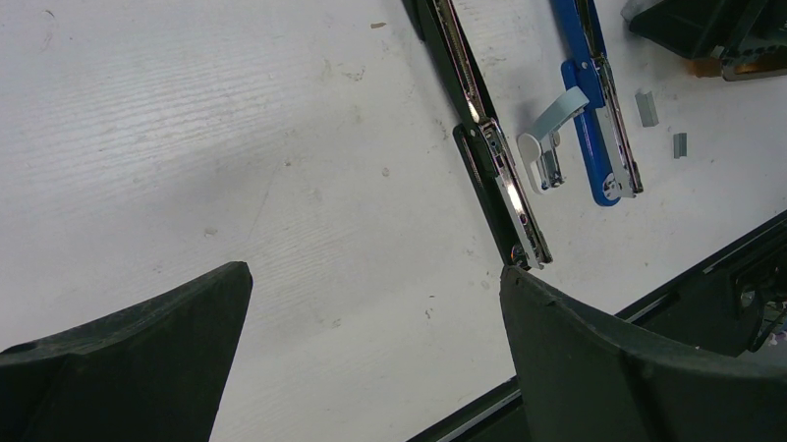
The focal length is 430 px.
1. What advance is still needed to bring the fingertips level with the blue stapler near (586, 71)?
263 mm along the approach axis.
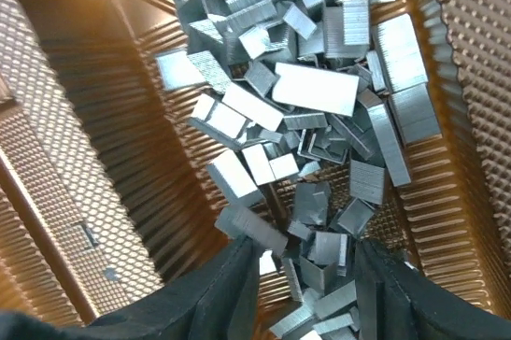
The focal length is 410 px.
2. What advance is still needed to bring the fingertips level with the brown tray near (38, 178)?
33 mm along the approach axis.
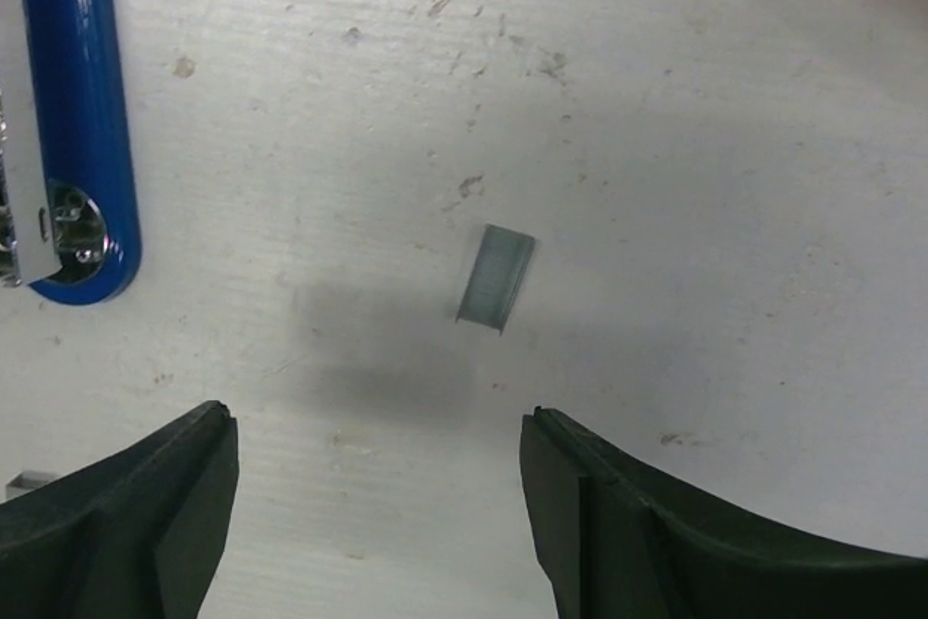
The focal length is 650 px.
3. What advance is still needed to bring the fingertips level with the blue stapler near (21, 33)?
60 mm along the approach axis.
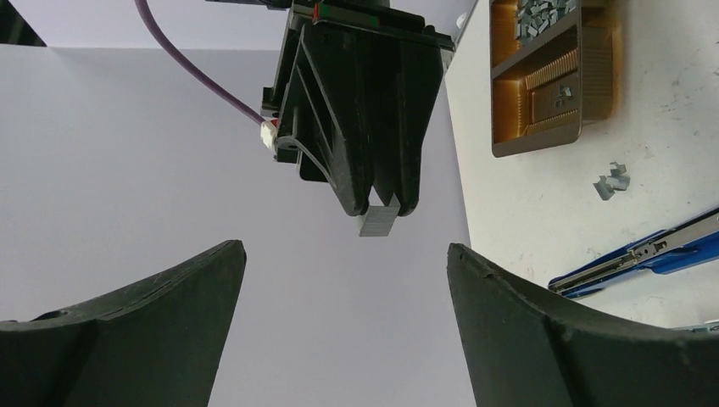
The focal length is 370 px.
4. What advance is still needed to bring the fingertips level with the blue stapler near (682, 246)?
74 mm along the approach axis.
